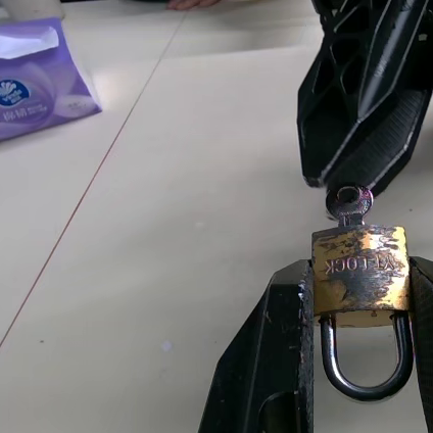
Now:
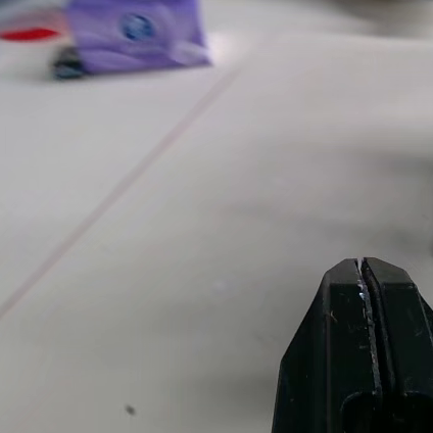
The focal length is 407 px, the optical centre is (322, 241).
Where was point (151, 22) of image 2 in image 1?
[22, 84]
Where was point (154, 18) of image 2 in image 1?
[24, 79]
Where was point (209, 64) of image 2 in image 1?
[100, 111]
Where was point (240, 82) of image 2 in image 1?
[136, 123]
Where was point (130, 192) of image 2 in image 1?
[50, 272]
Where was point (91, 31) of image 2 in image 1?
out of view
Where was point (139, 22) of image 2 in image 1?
[9, 87]
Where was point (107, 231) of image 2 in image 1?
[37, 320]
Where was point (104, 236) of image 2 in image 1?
[35, 327]
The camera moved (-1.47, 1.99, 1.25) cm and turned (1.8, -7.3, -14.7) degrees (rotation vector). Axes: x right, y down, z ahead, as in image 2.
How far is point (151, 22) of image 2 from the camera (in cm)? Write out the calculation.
In image 1: (22, 84)
Lens distortion: too large to triangulate
Depth by eye ~ 36.3 cm
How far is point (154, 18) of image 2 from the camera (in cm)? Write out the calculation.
In image 1: (24, 79)
Lens distortion: too large to triangulate
Depth by eye ~ 36.1 cm
